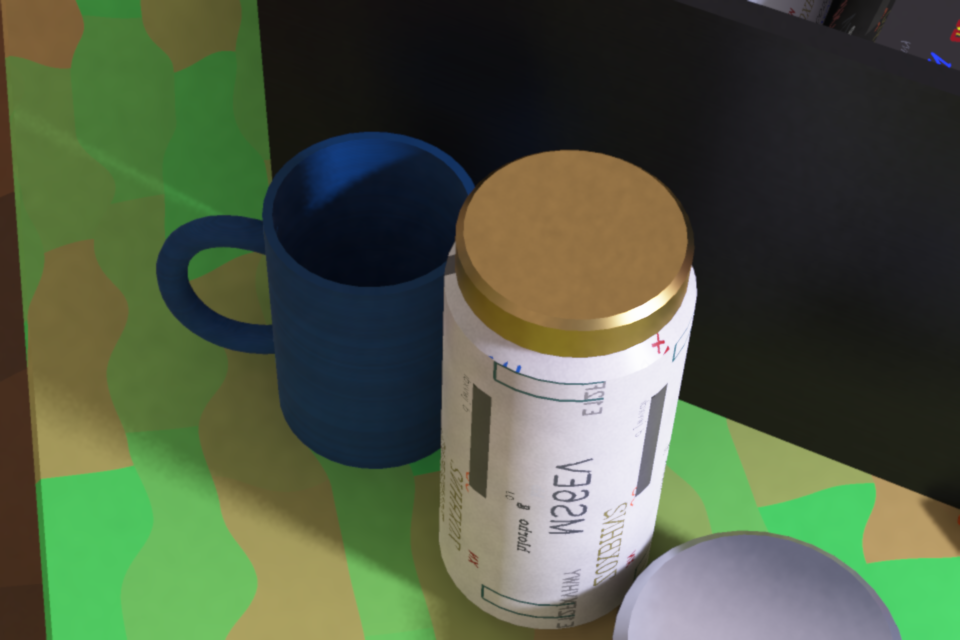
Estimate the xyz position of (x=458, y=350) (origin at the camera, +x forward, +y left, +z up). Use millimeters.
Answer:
(499, 6, -8)

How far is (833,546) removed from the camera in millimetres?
608

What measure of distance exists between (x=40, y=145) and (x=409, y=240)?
0.548ft

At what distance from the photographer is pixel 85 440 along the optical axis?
0.625 meters

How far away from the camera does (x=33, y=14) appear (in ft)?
2.463

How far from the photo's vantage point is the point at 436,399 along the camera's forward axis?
604mm

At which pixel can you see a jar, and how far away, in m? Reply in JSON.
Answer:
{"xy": [560, 383], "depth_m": 0.482}

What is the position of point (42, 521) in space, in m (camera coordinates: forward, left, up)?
(0.606, 0.139, -0.064)

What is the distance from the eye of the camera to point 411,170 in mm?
598

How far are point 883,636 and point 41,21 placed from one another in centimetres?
40.8

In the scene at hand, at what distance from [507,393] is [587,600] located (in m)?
0.105

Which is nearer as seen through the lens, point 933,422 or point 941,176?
point 941,176

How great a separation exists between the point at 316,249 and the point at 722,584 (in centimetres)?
17.1

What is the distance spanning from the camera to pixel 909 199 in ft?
1.736

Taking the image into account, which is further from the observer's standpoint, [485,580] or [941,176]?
[485,580]

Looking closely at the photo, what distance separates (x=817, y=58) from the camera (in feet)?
1.663

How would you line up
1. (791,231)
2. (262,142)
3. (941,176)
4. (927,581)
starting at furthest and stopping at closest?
(262,142) → (927,581) → (791,231) → (941,176)

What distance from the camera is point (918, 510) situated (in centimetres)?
61.7
